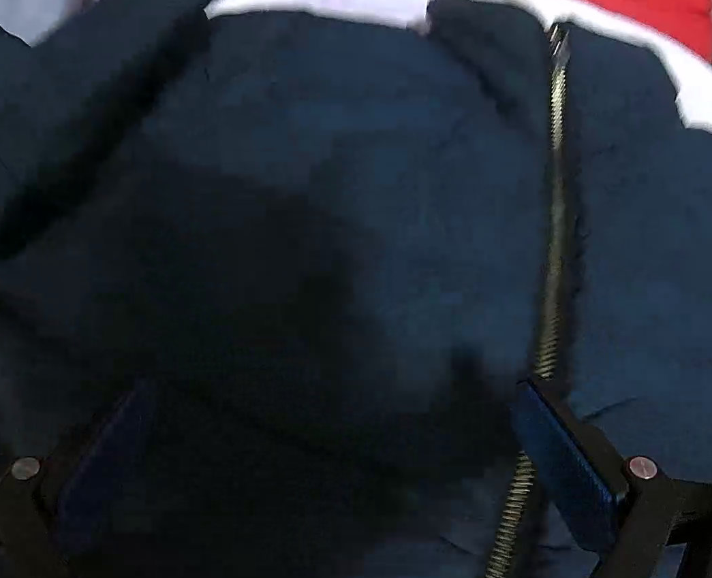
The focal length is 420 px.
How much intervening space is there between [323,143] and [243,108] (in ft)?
0.150

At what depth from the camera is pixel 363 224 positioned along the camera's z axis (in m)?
0.165

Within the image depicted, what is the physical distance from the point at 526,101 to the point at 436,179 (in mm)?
72

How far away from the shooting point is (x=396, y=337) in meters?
0.148

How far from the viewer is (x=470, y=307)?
15.6cm

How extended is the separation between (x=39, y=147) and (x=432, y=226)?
161 mm

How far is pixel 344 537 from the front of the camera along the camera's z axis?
11.6 cm

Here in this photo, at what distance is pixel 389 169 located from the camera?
17.5cm

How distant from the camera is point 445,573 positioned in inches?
4.47

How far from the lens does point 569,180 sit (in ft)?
0.574

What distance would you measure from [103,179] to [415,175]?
137mm

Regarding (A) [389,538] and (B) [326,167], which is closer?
(A) [389,538]

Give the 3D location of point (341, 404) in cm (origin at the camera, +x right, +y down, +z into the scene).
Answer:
(-0.4, 3.8, 13.4)

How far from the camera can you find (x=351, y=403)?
135 millimetres

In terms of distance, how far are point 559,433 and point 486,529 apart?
2.36 inches

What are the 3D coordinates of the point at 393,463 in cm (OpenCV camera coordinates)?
(1.3, 5.7, 12.8)

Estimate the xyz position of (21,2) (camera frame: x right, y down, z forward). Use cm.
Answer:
(-36.8, -31.2, 26.3)

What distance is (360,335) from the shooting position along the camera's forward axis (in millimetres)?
146

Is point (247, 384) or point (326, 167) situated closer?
point (247, 384)

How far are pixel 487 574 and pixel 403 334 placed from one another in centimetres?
9.3

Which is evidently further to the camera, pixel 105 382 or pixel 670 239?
pixel 670 239
